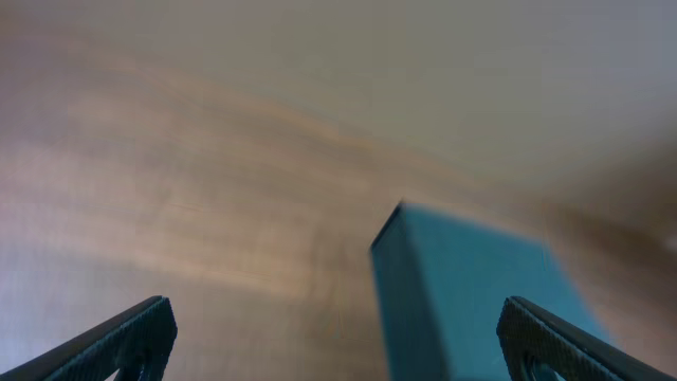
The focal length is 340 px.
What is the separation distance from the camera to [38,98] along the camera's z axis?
1.267ft

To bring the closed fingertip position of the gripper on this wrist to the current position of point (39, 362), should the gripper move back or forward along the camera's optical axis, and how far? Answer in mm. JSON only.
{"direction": "back", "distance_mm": 35}

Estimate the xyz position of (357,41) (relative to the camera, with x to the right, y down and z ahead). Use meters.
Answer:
(0.029, -0.242, 0.552)

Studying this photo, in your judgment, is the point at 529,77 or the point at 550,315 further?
the point at 529,77

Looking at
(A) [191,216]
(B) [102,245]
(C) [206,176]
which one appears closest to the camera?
(B) [102,245]

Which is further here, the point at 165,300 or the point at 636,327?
the point at 636,327

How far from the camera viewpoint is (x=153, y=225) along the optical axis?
31.9 centimetres

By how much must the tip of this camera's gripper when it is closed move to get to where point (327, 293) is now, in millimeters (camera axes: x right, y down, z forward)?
(-11, 66, 243)

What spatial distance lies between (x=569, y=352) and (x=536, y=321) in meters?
0.011

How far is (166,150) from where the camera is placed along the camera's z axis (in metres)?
0.404

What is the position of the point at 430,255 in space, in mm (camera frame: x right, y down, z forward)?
(83, 58, 311)

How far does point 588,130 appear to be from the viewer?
67.8cm

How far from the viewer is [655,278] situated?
67.8 cm

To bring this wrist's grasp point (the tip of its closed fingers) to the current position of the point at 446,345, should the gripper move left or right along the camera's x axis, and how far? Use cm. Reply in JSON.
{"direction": "right", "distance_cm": 7.7}

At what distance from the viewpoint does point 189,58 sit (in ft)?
1.804

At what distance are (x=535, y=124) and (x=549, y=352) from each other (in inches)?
27.44

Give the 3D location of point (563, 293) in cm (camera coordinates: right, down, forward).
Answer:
(23.1, 10.5, 35.1)

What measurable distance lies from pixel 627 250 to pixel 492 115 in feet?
1.445

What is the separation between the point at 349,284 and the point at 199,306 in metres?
0.148

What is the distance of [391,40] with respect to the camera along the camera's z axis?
0.555m

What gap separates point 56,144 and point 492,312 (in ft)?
1.463

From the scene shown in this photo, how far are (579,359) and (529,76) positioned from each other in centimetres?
65.7

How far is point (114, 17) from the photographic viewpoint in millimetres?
507

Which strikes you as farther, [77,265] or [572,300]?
[572,300]

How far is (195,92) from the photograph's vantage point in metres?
0.532

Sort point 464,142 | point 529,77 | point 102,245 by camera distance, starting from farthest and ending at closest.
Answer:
point 464,142 → point 529,77 → point 102,245

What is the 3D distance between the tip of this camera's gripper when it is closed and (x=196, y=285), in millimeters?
233
